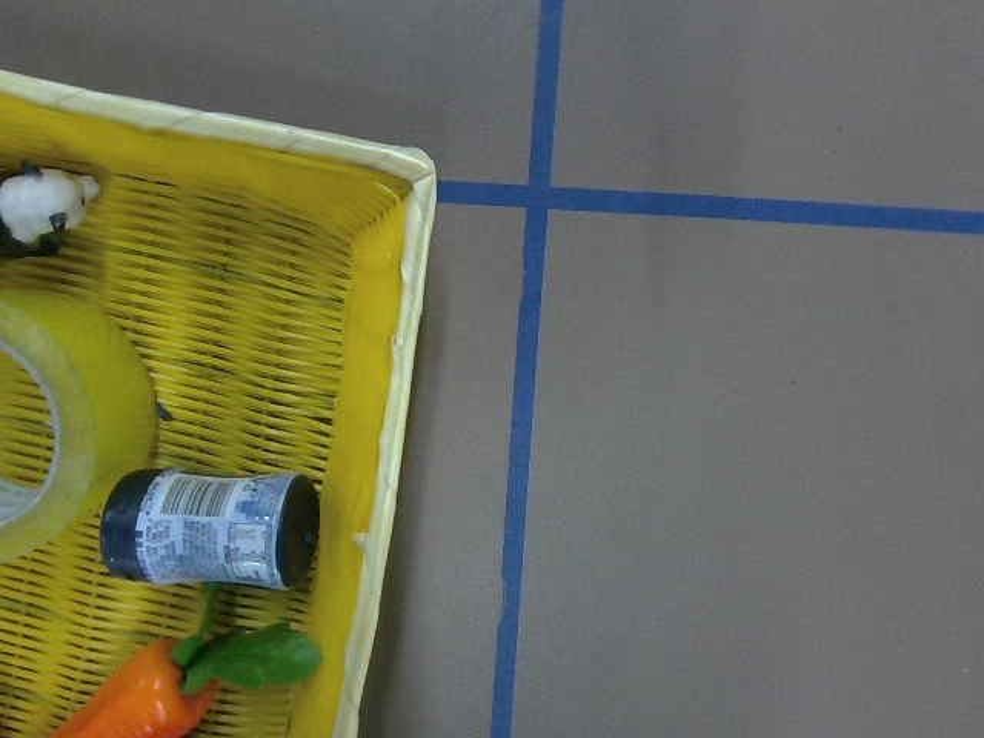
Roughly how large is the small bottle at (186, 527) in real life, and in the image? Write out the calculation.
Real size ≈ 8.7 cm
Opposite edges: (102, 524), (317, 532)
Size in the image = √((317 − 102)² + (532 − 524)²) = 215 px
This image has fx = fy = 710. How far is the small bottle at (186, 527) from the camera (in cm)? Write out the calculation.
Distance from the camera = focal length × real size / size in the image = 710 × 8.7 / 215 = 28.7 cm
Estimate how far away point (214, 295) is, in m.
0.325
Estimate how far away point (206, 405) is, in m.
0.331
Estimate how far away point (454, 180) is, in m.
0.326
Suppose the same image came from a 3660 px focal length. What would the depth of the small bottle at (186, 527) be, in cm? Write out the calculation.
Distance from the camera = focal length × real size / size in the image = 3660 × 8.7 / 215 = 148.1 cm
